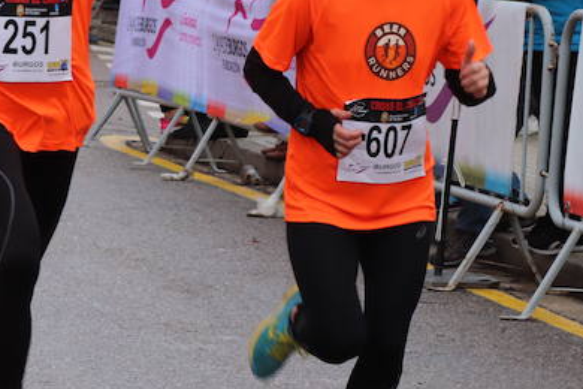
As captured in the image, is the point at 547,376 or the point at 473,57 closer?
the point at 473,57

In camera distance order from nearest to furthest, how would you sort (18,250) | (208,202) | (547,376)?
(18,250) → (547,376) → (208,202)

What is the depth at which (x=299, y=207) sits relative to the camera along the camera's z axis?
5698 mm

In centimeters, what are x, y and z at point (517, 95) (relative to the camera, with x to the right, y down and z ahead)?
(101, -44, 913)

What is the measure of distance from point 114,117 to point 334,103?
9.61 meters

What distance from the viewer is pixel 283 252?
996 centimetres

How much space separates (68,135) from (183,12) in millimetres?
6864

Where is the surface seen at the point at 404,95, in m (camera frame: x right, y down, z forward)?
(0.31, -0.28, 5.69)

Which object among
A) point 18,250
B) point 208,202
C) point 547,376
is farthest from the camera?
point 208,202

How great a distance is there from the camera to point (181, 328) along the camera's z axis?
8.01m

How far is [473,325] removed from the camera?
8.38 m

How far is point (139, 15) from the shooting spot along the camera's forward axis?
13.2m

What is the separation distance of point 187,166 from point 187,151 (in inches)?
39.6

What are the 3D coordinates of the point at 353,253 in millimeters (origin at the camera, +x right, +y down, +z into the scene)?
(172, 164, 5684)

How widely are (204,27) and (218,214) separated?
1709 mm

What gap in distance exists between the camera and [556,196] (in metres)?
8.84

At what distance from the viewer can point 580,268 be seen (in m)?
9.19

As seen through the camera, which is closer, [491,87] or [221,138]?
[491,87]

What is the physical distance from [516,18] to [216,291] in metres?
1.80

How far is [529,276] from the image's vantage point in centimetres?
950

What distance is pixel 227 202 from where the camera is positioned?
11.4 meters

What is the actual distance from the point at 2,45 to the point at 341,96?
949 mm

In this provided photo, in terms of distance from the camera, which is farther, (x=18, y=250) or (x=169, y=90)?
(x=169, y=90)
